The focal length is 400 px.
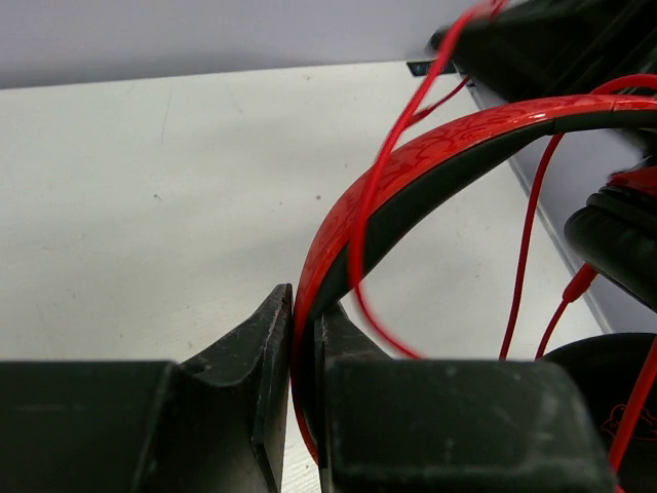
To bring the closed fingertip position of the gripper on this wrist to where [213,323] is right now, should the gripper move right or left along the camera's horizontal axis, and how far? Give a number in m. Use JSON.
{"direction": "left", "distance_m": 0.115}

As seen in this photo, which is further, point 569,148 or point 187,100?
point 569,148

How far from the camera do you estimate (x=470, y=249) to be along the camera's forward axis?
616mm

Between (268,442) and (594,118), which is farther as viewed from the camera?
(594,118)

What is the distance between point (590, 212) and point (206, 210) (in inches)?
16.90

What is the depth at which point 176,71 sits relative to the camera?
0.546m

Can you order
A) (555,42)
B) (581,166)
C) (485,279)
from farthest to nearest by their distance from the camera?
(581,166), (485,279), (555,42)

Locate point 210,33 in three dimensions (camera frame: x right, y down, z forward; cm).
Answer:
(-14.0, -27.5, 50.8)

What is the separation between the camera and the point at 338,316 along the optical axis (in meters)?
0.107

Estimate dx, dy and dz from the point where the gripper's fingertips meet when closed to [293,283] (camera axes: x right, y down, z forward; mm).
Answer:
(-29, 25, 348)

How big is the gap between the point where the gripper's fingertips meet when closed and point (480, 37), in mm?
200

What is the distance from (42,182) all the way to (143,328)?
0.196 meters

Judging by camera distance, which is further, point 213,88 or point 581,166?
point 581,166

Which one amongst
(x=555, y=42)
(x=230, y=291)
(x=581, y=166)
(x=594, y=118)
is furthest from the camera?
(x=581, y=166)

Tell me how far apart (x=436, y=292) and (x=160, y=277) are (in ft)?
1.189

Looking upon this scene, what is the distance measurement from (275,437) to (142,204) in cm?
43.9

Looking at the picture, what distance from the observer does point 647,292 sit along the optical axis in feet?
0.371

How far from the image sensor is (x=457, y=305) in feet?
1.872

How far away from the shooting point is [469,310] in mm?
576

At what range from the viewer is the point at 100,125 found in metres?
0.479

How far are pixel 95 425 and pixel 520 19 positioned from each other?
28.7 centimetres

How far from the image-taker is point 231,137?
0.537m

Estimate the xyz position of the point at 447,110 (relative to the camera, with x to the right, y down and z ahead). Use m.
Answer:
(0.222, -0.246, 0.707)

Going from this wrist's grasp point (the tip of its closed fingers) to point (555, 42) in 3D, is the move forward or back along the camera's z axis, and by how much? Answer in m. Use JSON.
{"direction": "forward", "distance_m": 0.087}

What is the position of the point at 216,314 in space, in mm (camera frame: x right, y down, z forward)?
(-117, 72, 452)

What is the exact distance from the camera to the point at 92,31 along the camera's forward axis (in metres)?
0.444

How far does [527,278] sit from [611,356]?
0.533 metres
